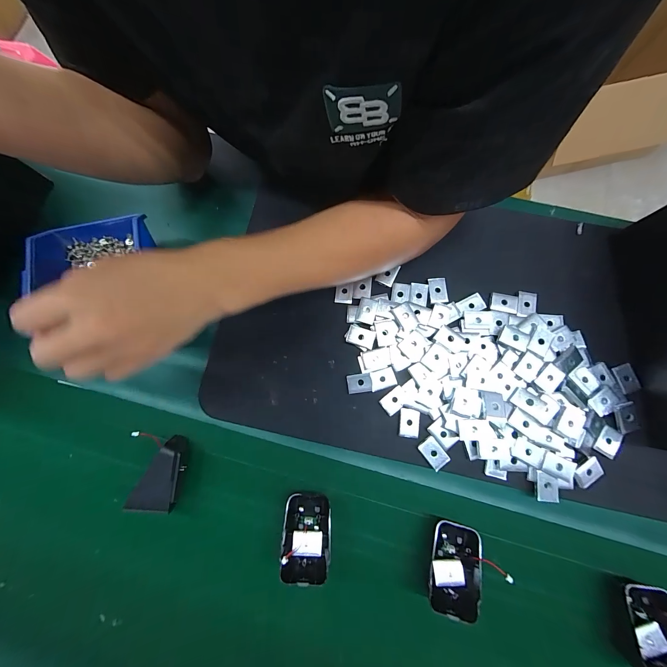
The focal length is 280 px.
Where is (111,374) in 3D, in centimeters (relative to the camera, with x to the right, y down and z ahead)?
(-16.8, 3.1, 21.4)

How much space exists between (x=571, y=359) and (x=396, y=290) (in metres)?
0.19

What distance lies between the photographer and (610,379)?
287mm

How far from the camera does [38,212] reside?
34.6cm

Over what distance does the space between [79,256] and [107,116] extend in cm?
15.9

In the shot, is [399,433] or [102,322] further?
[399,433]

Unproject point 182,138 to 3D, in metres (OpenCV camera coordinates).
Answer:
(-0.151, -0.195, 0.282)

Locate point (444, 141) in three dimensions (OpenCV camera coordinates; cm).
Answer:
(6.7, -11.6, 17.0)

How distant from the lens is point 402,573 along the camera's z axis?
28.4 centimetres

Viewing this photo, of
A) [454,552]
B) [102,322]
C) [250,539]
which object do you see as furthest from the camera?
[250,539]

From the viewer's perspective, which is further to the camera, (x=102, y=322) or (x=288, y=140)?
(x=288, y=140)

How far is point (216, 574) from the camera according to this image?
1.530ft

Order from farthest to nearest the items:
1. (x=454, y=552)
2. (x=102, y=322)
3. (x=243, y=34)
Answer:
(x=454, y=552) > (x=102, y=322) > (x=243, y=34)

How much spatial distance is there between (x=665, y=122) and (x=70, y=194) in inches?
69.34

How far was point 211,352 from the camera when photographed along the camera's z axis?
0.31m

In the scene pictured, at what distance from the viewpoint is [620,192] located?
1.21m

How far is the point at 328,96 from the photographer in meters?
0.16

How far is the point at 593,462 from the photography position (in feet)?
0.89

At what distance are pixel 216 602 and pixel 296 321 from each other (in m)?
0.48

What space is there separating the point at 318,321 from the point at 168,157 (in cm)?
21.7

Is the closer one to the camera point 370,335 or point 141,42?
point 141,42

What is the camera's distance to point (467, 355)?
0.962 ft

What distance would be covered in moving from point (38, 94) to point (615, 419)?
1.807 feet
